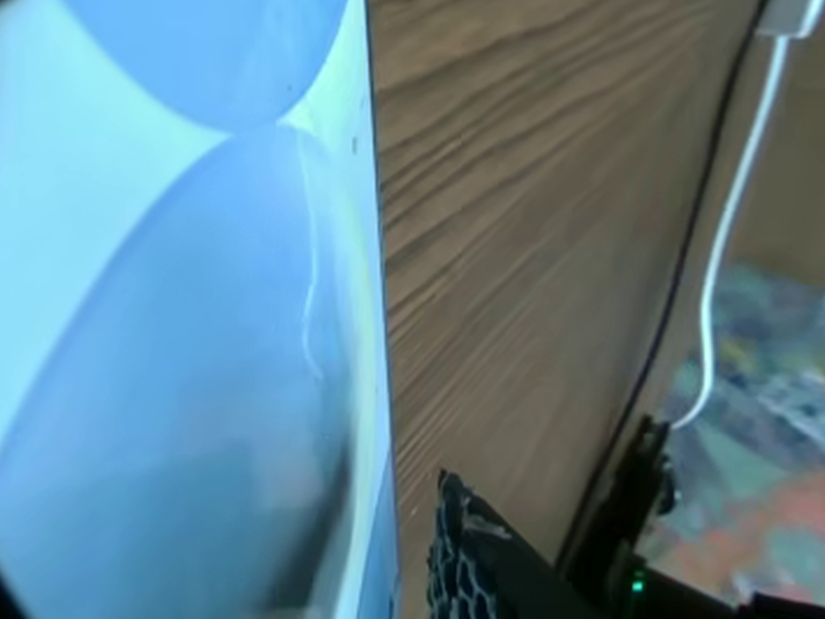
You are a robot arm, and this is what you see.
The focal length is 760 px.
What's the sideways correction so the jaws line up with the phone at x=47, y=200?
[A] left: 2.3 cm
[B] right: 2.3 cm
A
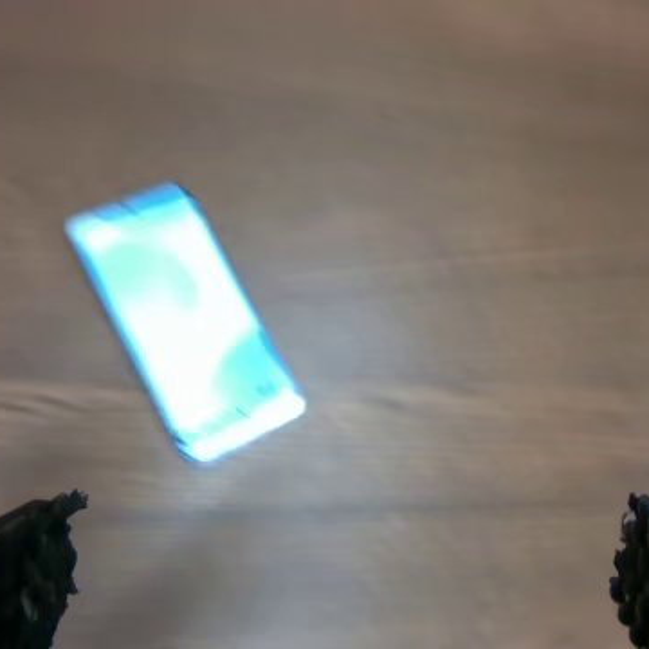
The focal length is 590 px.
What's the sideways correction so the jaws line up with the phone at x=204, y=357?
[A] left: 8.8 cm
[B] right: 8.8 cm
A
